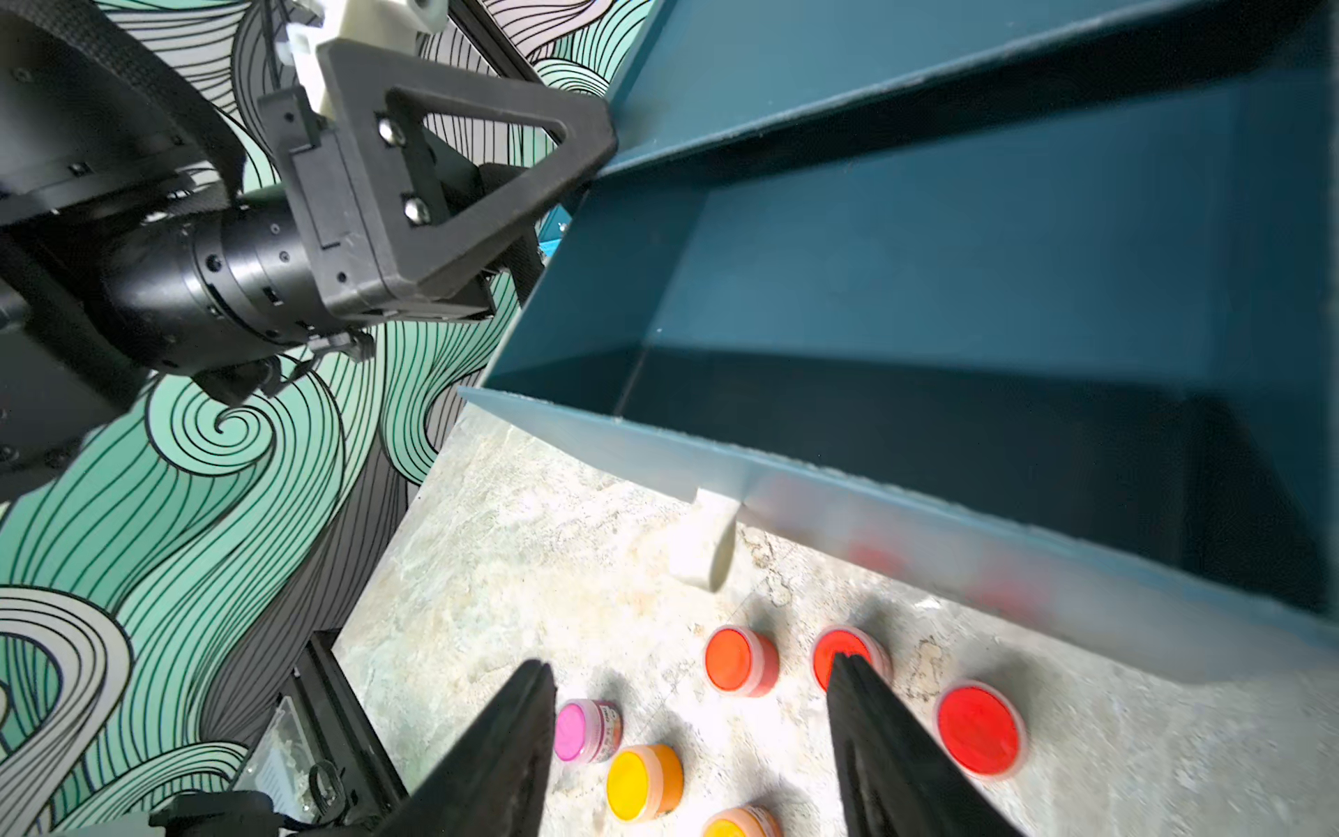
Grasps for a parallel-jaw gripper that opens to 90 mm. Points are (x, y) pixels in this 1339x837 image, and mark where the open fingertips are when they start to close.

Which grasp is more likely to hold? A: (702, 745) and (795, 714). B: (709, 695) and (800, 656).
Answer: B

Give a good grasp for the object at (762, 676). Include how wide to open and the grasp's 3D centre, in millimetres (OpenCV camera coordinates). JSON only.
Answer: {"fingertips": [[744, 722], [755, 611]], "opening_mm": 55, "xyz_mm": [41, 137, 274]}

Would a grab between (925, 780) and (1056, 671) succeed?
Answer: Yes

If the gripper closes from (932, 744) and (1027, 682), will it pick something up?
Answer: Yes

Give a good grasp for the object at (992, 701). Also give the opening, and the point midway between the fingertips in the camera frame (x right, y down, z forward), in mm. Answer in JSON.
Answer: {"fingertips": [[972, 658], [1008, 809]], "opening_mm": 52, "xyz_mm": [136, 129, 206]}

